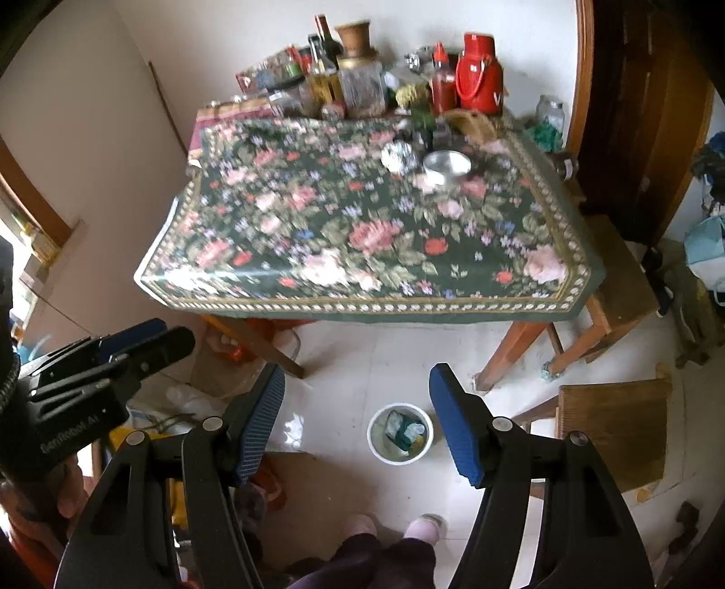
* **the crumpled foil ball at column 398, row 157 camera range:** 37 centimeters
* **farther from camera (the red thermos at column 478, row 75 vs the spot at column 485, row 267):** The red thermos at column 478, row 75
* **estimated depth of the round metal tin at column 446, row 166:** 37 centimeters
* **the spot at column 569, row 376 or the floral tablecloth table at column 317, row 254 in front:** The floral tablecloth table at column 317, row 254
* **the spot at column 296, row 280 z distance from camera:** 34 centimeters
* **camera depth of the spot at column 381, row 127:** 49 centimeters
